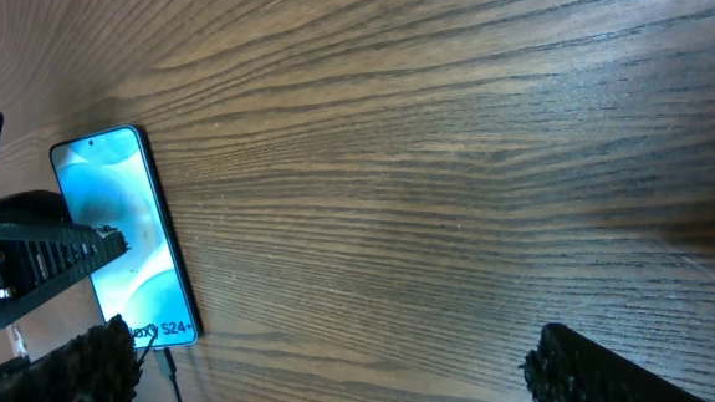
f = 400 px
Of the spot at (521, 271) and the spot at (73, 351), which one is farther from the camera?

the spot at (521, 271)

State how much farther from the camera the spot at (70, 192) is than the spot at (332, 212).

4in

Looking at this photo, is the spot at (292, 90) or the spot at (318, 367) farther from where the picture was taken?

the spot at (318, 367)

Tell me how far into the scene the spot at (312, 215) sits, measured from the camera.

7in

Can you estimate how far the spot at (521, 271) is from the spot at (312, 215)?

4in

